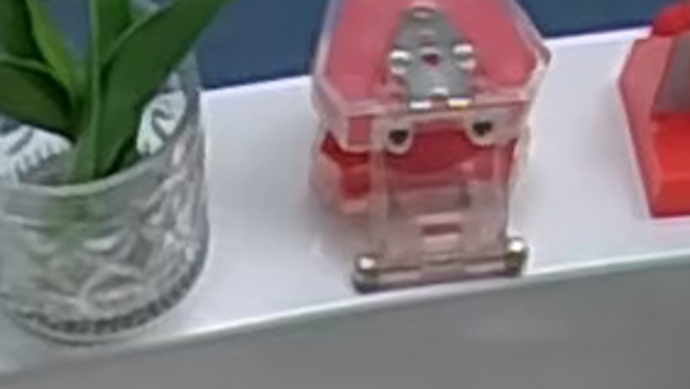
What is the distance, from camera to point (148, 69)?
50.5 centimetres

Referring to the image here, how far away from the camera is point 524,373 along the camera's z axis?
748mm

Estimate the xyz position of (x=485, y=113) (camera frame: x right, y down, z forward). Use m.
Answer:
(0.045, -0.026, 0.527)

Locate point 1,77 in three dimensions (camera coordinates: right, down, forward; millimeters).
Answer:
(-104, -35, 500)

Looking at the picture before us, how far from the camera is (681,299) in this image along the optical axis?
2.464 ft

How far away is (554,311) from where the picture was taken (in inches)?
29.55

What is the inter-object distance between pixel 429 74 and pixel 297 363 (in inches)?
10.21

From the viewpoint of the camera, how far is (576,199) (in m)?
0.583

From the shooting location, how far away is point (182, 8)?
1.616ft

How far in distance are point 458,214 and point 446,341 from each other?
0.203 meters

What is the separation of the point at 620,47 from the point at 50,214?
225mm

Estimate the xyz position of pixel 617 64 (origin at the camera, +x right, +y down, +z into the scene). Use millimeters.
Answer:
(99, -47, 601)

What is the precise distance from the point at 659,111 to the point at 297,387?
0.832 ft

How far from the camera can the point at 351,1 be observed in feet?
1.775

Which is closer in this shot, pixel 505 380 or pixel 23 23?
pixel 23 23

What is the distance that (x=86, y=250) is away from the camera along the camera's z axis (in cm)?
50.4

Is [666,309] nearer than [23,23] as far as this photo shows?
No

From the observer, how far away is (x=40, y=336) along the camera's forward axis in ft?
1.812

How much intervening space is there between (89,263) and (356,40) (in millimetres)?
113

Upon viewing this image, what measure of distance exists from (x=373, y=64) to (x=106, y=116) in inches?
3.44
